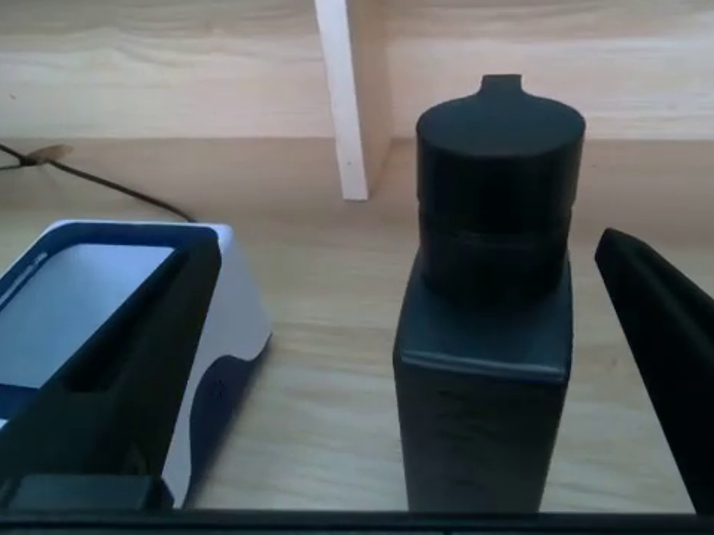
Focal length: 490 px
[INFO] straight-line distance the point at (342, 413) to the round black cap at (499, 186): 16.2 cm
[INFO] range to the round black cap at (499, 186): 8.1 cm
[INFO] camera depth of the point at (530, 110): 9.0 cm
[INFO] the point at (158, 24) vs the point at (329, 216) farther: The point at (158, 24)
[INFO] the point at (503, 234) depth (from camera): 8.6 cm
